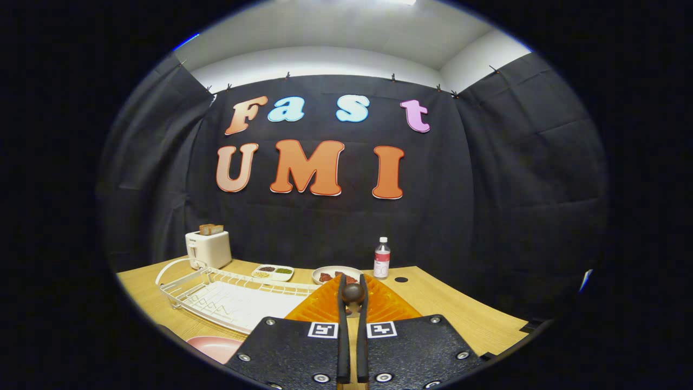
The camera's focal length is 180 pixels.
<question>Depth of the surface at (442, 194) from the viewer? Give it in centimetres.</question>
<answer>Roughly 83.5 centimetres</answer>
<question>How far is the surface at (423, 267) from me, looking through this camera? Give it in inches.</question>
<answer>Roughly 31.9 inches</answer>
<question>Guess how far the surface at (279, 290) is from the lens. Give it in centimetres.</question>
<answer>Roughly 44.0 centimetres</answer>
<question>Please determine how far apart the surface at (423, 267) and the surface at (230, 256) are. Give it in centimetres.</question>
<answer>Roughly 94.2 centimetres</answer>
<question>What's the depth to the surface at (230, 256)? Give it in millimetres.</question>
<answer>Roughly 634 millimetres</answer>
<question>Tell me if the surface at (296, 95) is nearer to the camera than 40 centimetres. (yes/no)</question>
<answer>No</answer>
